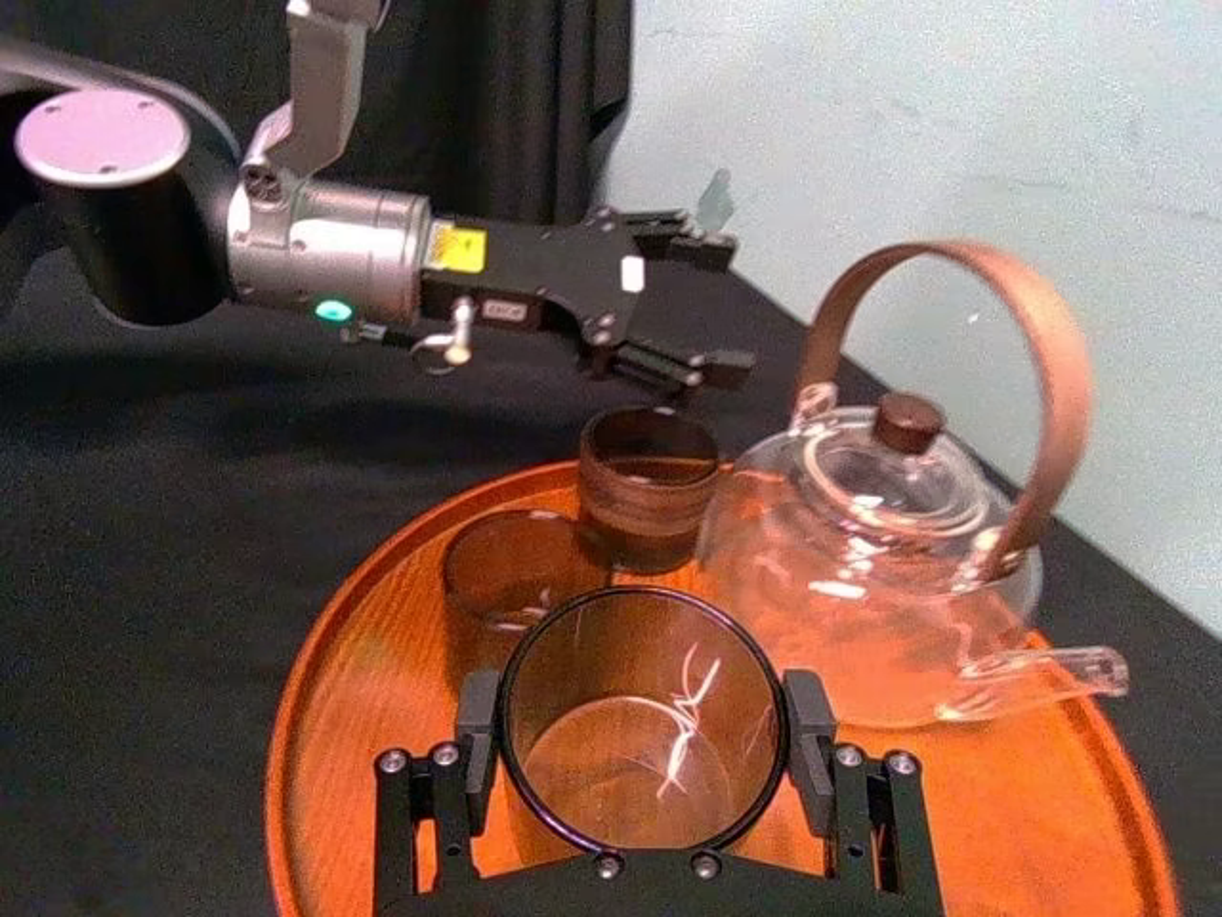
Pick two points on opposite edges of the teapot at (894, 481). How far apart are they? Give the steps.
Real size ≈ 18.7 cm
Endpoints: (866, 256), (925, 722)
Size in the image = √((925 − 866)² + (722 − 256)²) = 470 px
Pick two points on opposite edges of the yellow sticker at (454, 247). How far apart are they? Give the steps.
Real size ≈ 2.4 cm
Endpoints: (434, 244), (486, 254)
Size in the image = √((486 − 434)² + (254 − 244)²) = 53 px
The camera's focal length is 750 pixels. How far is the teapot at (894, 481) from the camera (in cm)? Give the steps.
Distance from the camera = focal length × real size ÷ size in the image = 750 × 18.7 ÷ 470 = 29.8 cm
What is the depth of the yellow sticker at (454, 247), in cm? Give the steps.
Distance from the camera = focal length × real size ÷ size in the image = 750 × 2.4 ÷ 53 = 34.0 cm
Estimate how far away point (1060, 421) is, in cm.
23.7
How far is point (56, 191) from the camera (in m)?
0.285
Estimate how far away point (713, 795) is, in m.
0.190
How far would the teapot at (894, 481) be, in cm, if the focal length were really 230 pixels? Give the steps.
Distance from the camera = focal length × real size ÷ size in the image = 230 × 18.7 ÷ 470 = 9.2 cm
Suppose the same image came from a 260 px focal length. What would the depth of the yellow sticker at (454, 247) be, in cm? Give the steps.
Distance from the camera = focal length × real size ÷ size in the image = 260 × 2.4 ÷ 53 = 11.8 cm
